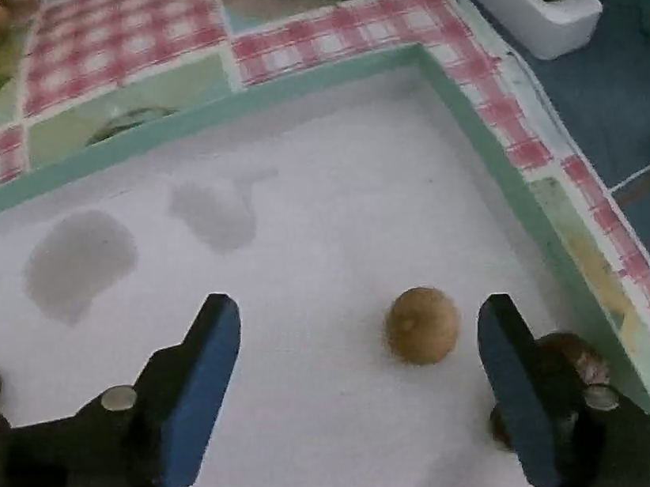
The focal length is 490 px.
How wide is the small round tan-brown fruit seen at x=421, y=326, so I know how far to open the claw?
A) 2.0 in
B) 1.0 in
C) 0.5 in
B
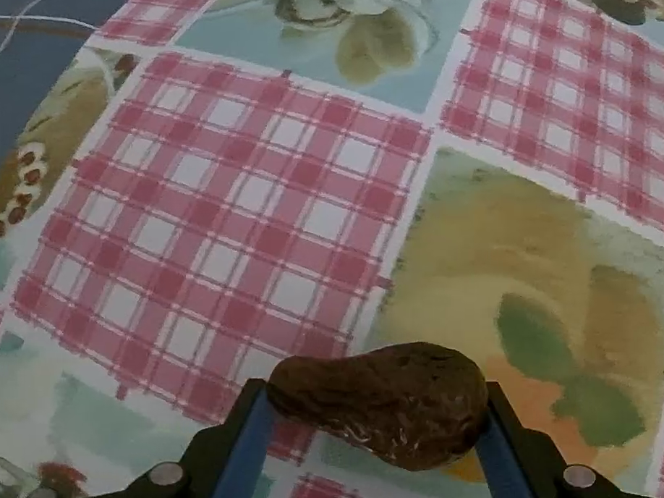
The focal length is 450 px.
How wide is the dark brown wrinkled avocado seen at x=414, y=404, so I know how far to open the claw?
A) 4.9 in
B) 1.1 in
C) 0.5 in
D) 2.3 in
B
